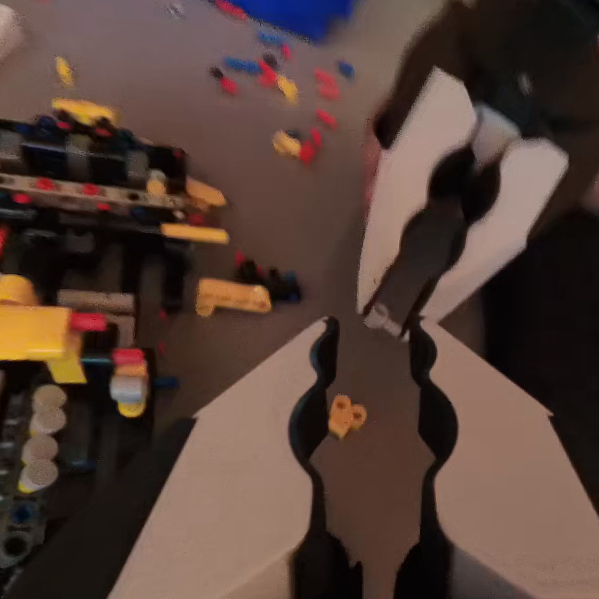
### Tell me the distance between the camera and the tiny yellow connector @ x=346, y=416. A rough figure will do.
~20 centimeters

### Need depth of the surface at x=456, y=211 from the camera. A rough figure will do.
~29 centimeters

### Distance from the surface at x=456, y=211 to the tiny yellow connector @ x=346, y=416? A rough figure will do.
~16 centimeters

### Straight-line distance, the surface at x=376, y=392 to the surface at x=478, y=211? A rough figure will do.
~9 centimeters

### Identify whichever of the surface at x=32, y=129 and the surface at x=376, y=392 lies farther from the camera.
the surface at x=32, y=129

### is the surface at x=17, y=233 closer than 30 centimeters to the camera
yes

